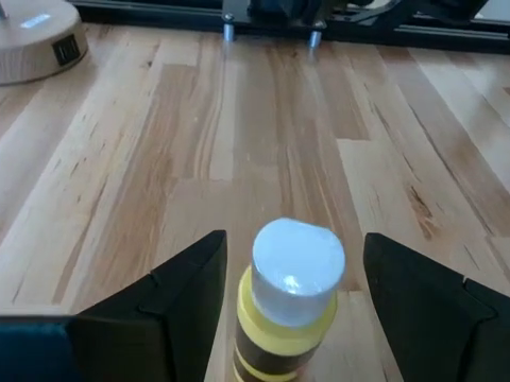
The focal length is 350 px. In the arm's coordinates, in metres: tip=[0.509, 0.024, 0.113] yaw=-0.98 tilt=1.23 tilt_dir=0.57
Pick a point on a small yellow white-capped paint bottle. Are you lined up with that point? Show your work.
Small yellow white-capped paint bottle: at (285, 292)
Going straight down, the gripper lands at: (298, 253)
Gap right in the image ≈ -0.005 m
Gap up in the image ≈ -0.017 m
Image right, in the arm's axes = (cos(yaw), sin(yaw)) = (cos(-0.98), sin(-0.98)) = (0.557, -0.830)
Image up, in the arm's axes = (-sin(yaw), cos(yaw)) = (0.830, 0.557)
Move = gap right · image right + gap up · image up = -0.005 · (0.557, -0.830) + (-0.017) · (0.830, 0.557) = (-0.017, -0.005) m
Goal = tip + move = (0.509, 0.024) + (-0.017, -0.005) = (0.492, 0.019) m
Length of the move = √((-0.017)² + (-0.005)²) = 0.018 m
Lined up (within 0.02 m)? 0.018 < 0.02, so yes
